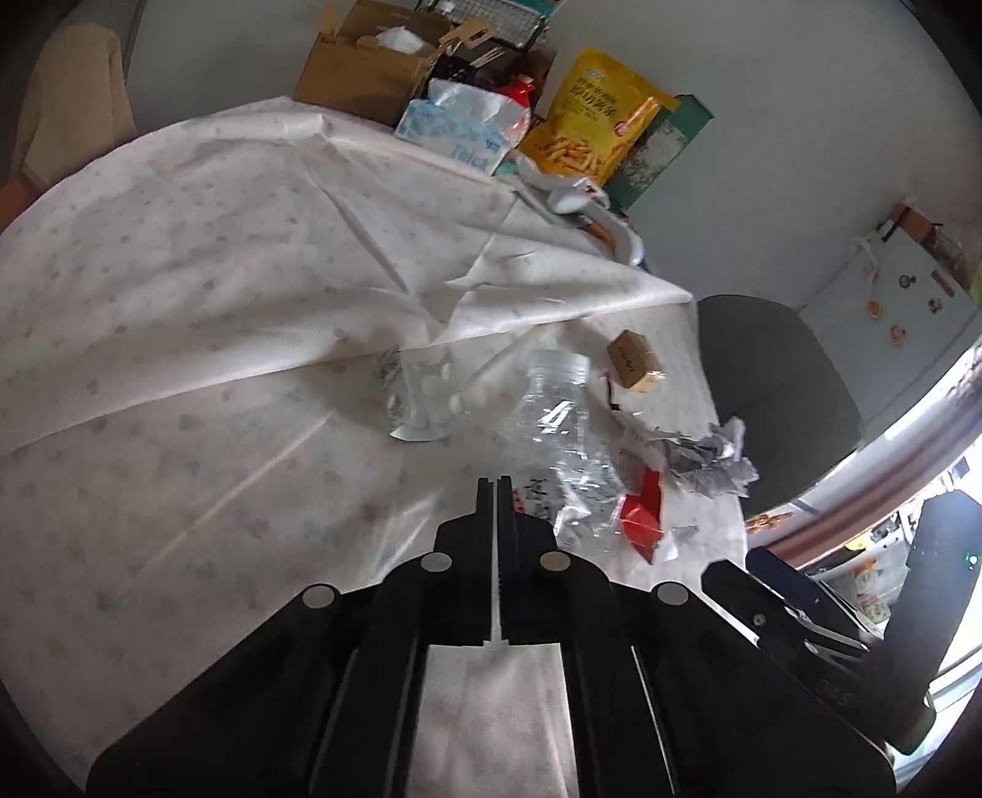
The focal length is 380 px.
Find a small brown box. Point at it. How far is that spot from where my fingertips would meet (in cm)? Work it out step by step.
Where the fingertips would meet: at (490, 492), depth: about 13.1 cm
Small brown box: at (639, 369), depth: about 29.0 cm
Forward = object depth - fingertip depth = 29.0 - 13.1 = 15.9 cm
Right of the fingertips: about 12.1 cm
Down from the fingertips: about -5.4 cm
Distance = sqrt(forward^2 + right^2 + down^2) = sqrt(15.9^2 + 12.1^2 + (-5.4)^2) = 20.7 cm
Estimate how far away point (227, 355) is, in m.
0.137
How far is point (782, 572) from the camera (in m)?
0.164
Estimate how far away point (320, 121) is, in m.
0.289
